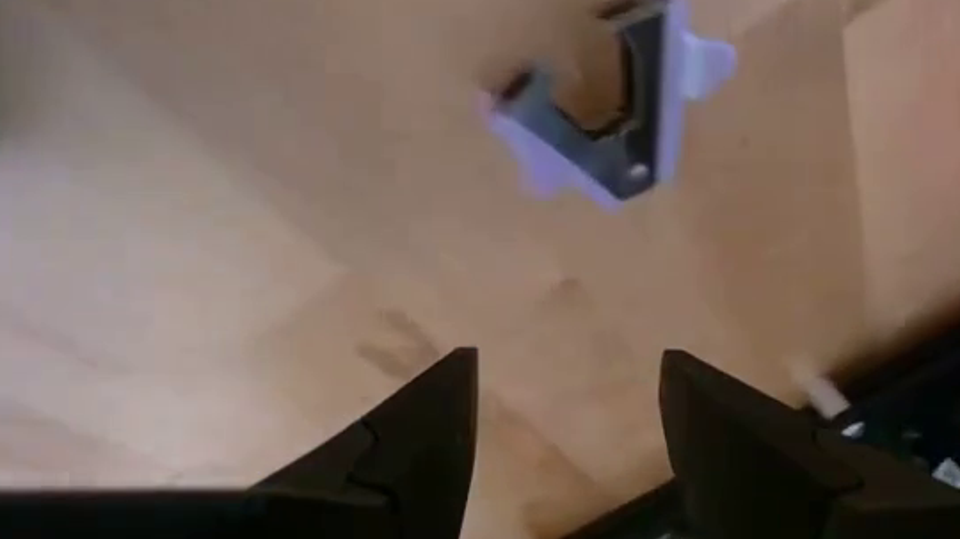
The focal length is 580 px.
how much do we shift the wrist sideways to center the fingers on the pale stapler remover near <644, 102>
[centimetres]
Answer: Right 1.6cm.
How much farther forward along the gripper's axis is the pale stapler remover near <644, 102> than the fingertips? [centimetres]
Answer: Around 3.7cm.
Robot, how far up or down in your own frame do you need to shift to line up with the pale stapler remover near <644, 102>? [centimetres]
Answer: Up 4.7cm.
